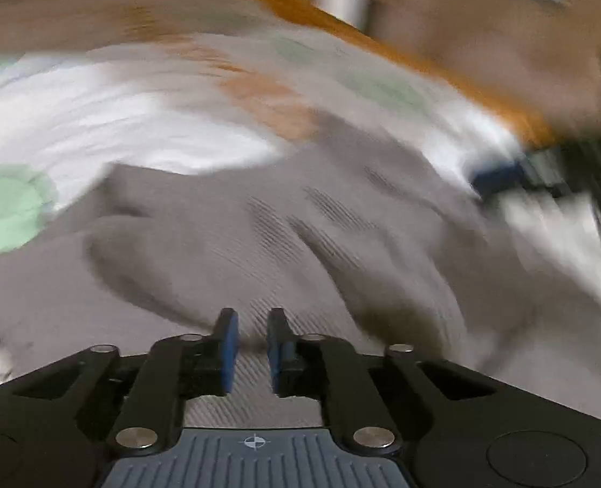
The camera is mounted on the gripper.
* **the surface at 548,83 depth:** 0.686 m
* **camera proximity the surface at 265,131 vs the surface at 29,385:** The surface at 29,385
* **camera-nearest of the surface at 121,173 and the surface at 467,98:** The surface at 121,173
* **farther item, the surface at 29,211 vs the surface at 492,80:** The surface at 492,80
* **the surface at 467,98 distance from the surface at 492,80:** 0.207 m
